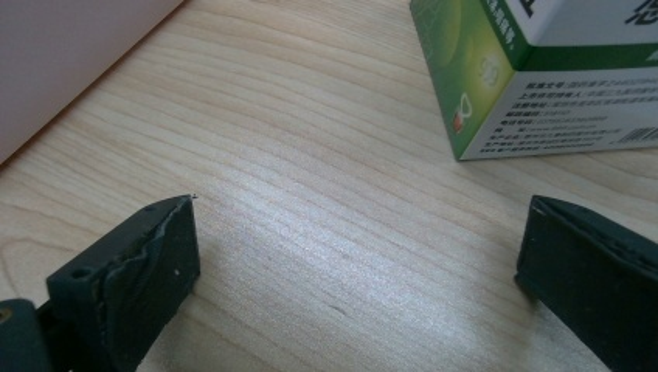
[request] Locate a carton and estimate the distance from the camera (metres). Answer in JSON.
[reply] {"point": [536, 76], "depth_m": 0.079}
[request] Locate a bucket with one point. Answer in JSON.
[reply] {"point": null}
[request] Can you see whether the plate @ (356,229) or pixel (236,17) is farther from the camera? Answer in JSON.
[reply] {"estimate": null}
